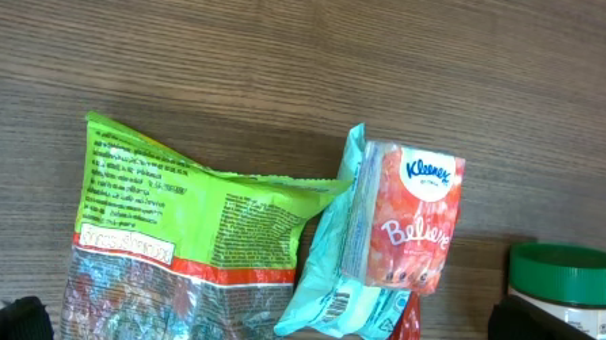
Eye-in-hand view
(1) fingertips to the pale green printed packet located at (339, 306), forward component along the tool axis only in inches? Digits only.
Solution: 4.5
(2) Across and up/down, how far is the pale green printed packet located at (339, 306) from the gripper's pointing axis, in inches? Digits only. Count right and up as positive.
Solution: [1.5, -4.2]
